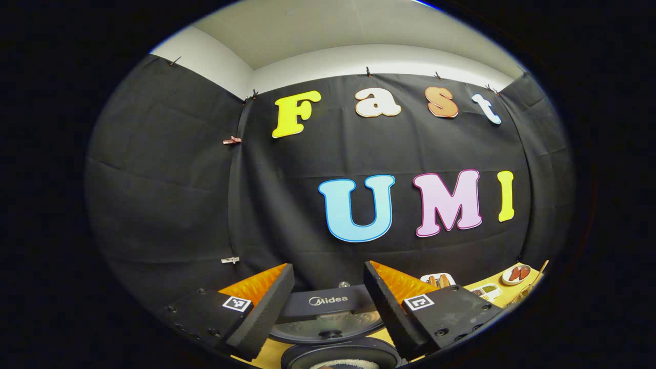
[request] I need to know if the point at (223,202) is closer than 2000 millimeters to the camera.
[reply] yes
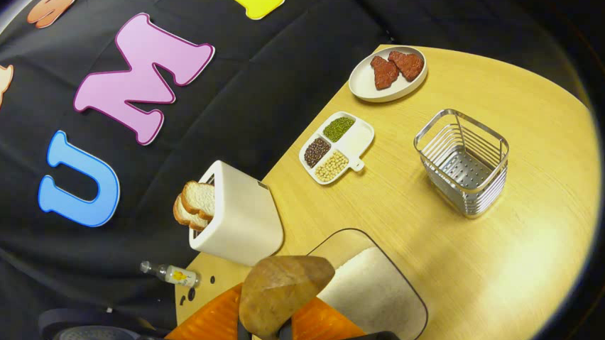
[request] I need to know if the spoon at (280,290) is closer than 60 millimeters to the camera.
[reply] no
